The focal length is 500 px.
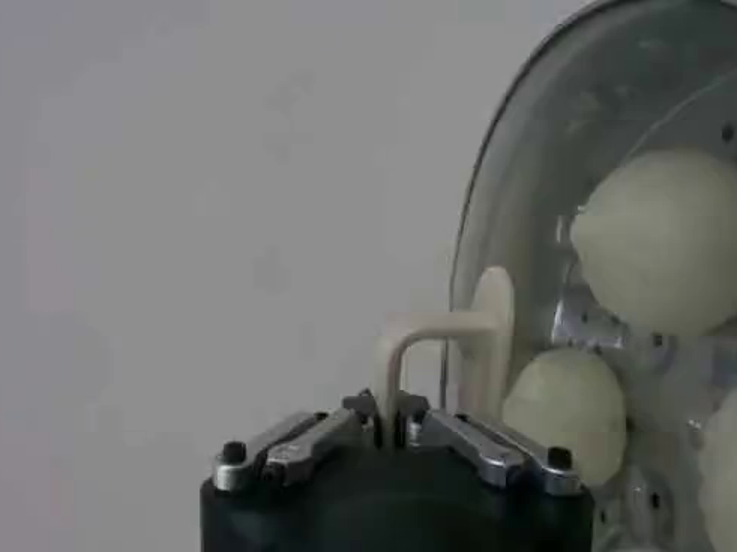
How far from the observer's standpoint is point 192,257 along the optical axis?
44.7 centimetres

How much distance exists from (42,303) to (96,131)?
0.541ft

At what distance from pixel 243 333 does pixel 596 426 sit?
0.316 meters

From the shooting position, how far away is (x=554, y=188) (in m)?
0.262

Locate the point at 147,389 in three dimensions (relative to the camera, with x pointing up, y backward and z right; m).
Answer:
(-0.107, -0.462, -0.208)

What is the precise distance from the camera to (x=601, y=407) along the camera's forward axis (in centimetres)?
24.5

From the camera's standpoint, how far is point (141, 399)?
1.519ft

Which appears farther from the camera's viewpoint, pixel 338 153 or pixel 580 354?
pixel 338 153

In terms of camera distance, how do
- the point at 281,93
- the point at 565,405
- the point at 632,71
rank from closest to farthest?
the point at 632,71 → the point at 565,405 → the point at 281,93

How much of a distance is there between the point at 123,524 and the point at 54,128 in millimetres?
379

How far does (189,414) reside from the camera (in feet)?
1.535

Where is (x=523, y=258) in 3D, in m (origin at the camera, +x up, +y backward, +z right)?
(0.010, -0.286, 0.089)

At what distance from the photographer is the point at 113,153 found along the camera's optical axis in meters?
0.429

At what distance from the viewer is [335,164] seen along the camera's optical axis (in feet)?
1.460

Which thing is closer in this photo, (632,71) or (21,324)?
(632,71)

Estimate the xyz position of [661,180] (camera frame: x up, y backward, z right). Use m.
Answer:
(0.034, -0.178, 0.105)

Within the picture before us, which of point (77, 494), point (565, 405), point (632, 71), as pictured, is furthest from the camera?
point (77, 494)

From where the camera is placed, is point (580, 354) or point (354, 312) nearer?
point (580, 354)

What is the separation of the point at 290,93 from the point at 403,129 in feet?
0.342

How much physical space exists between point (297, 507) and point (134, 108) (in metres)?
0.416

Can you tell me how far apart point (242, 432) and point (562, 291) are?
1.086 ft

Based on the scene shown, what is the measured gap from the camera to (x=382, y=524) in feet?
0.340

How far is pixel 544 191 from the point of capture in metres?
0.265
